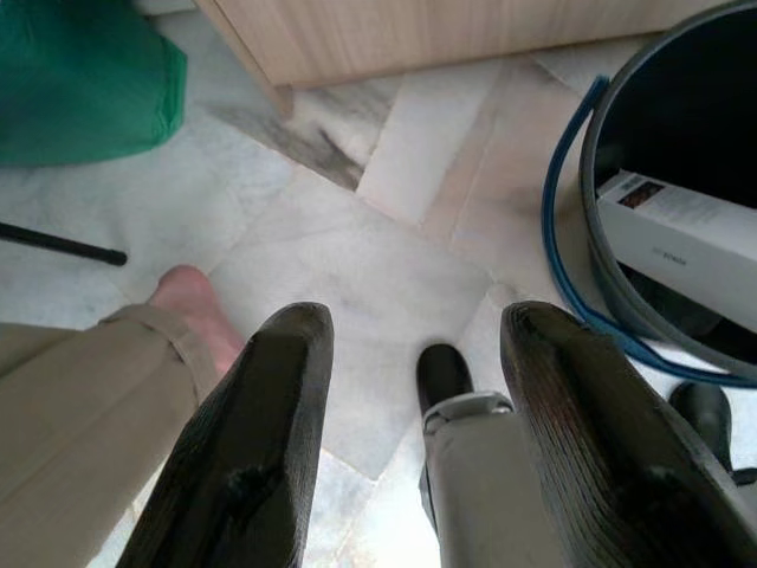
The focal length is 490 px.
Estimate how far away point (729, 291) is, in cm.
45.3
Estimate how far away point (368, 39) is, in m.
0.557
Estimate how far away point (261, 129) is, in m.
0.716
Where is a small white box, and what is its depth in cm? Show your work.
Pixel: (687, 239)
Endpoints: (665, 284), (711, 196)
Size in the image = √((711 - 665)² + (284 - 196)²) = 99 px
True size ≈ 10.8 cm
Distance = focal length × true size / size in the image = 490 × 10.8 / 99 = 53.5 cm
